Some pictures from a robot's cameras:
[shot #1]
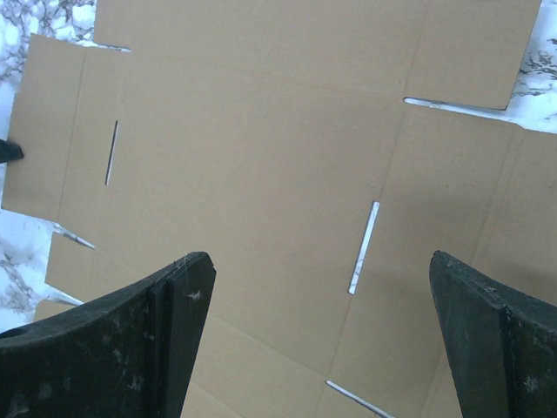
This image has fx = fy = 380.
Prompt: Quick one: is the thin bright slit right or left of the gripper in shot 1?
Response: right

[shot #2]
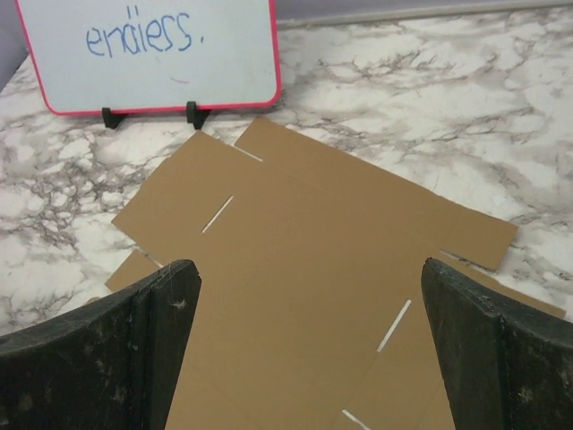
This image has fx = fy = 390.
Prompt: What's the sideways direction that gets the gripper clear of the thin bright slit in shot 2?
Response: left

